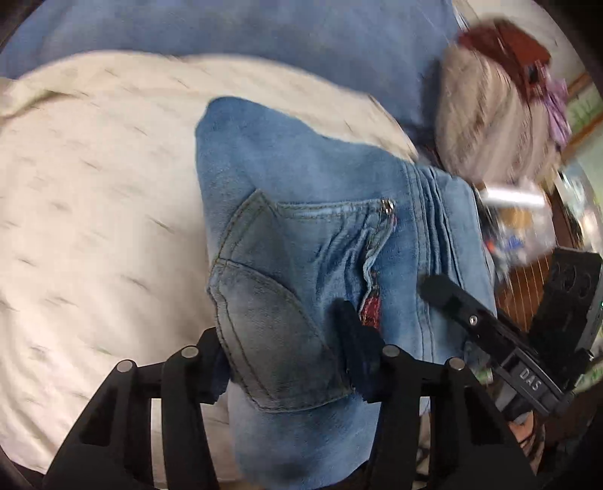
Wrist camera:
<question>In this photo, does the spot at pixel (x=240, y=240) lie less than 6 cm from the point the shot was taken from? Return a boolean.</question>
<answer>false</answer>
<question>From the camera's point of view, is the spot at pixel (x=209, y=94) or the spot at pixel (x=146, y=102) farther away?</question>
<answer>spot at pixel (x=209, y=94)</answer>
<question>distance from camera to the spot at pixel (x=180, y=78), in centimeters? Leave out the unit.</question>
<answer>21.5</answer>
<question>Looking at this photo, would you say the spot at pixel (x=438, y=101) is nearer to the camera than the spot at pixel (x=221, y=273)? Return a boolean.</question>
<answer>false</answer>
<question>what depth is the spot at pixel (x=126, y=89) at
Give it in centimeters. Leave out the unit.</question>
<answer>18.0</answer>
